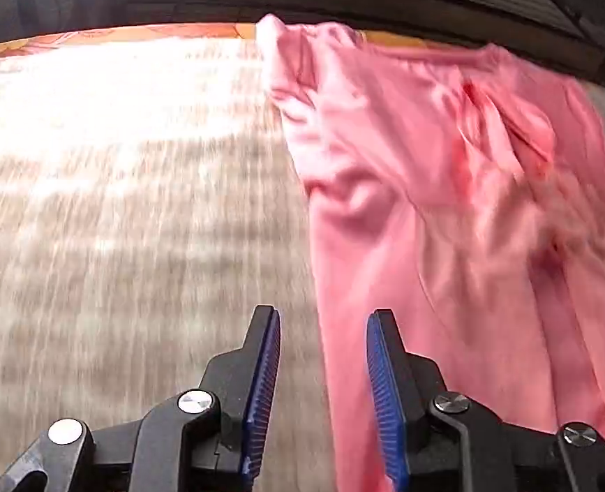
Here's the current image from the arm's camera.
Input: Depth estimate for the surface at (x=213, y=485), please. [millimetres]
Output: Its depth is about 69 millimetres.
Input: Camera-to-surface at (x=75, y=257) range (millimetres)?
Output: It's roughly 195 millimetres from the lens.
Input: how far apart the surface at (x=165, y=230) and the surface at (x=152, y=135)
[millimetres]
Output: Roughly 72 millimetres in a straight line.
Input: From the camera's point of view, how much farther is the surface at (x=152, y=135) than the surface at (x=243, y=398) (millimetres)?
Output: The surface at (x=152, y=135) is 157 millimetres farther back.
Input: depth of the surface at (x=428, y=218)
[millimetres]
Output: Its depth is about 212 millimetres.
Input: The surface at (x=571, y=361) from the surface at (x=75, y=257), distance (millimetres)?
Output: Somewhere around 263 millimetres.
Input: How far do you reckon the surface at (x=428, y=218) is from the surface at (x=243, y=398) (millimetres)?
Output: The distance is about 156 millimetres.
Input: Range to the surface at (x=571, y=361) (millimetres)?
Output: Somewhere near 189 millimetres.
